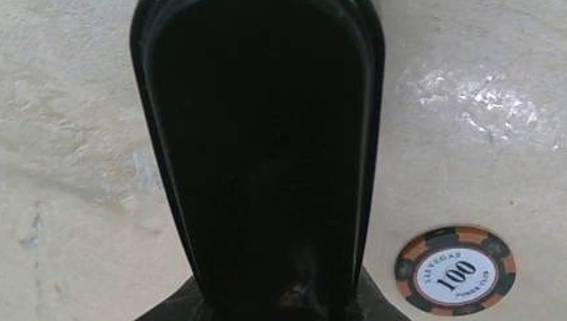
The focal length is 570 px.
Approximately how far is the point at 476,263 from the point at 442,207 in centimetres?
2.5

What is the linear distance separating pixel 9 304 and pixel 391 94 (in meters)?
0.170

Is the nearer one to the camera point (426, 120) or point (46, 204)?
point (426, 120)

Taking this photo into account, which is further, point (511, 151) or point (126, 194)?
point (126, 194)

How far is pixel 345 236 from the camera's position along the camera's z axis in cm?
7.4

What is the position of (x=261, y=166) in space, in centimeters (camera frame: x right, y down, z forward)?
(-0.2, 0.1, 6.4)

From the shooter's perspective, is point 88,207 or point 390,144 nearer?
point 390,144

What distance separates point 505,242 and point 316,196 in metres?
0.133

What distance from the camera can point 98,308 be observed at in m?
0.221

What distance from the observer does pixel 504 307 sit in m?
0.196

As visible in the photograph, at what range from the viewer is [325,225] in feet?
0.235

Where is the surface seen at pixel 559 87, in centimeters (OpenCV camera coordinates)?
(7.4, -2.0, 14.7)

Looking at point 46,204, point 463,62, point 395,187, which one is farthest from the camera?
point 46,204

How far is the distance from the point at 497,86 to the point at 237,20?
11.6 centimetres

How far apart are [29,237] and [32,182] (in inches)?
1.01

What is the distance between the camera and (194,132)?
61 mm

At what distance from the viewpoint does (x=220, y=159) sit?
0.210 feet

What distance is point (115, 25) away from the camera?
0.154 meters

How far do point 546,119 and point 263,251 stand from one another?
11.0 centimetres

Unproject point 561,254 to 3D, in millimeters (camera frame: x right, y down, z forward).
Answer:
(91, 31, 179)

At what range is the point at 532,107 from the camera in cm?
15.1

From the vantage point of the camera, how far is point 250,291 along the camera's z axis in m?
0.085

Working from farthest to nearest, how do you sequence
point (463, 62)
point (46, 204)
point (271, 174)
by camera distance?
point (46, 204) → point (463, 62) → point (271, 174)
